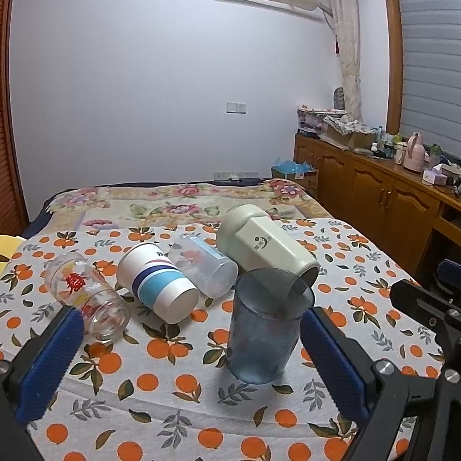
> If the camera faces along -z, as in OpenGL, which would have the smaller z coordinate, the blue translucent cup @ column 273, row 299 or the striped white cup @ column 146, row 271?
the striped white cup
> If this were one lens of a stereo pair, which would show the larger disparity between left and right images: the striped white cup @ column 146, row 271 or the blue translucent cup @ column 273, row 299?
the blue translucent cup
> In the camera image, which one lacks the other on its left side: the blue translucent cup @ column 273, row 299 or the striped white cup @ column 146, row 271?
the striped white cup
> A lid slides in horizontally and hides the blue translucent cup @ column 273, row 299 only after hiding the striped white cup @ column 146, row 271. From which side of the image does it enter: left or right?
left
